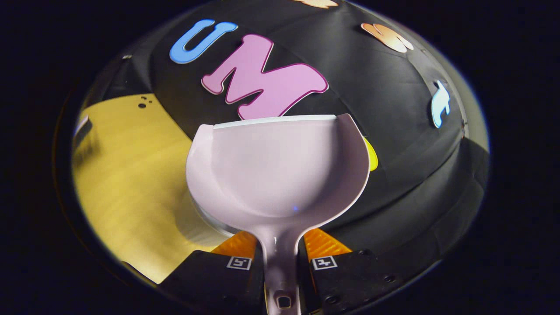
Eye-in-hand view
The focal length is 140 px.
the dustpan at (280, 175) depth estimate = 15 centimetres
point (389, 160) depth estimate = 40 centimetres
point (316, 60) depth estimate = 29 centimetres
point (284, 204) depth estimate = 14 centimetres
point (203, 131) depth estimate = 15 centimetres
point (200, 175) depth estimate = 13 centimetres
the dustpan at (280, 175) to point (389, 160) dist = 47 centimetres
point (285, 74) distance from viewpoint = 33 centimetres
